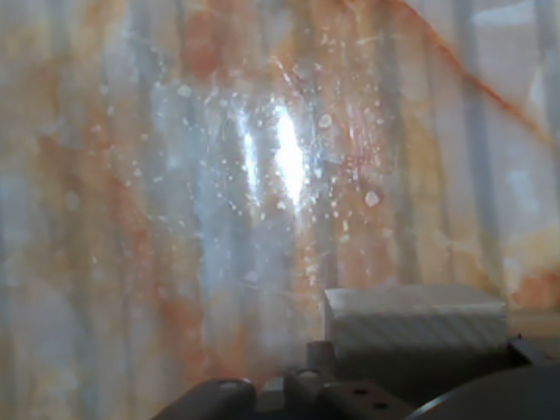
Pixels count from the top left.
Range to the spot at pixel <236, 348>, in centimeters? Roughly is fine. Approx. 39cm
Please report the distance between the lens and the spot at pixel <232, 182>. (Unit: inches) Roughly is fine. Approx. 16in
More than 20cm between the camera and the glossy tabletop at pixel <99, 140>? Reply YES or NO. YES
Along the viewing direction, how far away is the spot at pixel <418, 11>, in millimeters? Approx. 395mm
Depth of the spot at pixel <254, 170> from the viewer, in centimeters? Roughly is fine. Approx. 40cm
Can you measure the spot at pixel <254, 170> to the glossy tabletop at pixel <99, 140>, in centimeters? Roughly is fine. Approx. 9cm
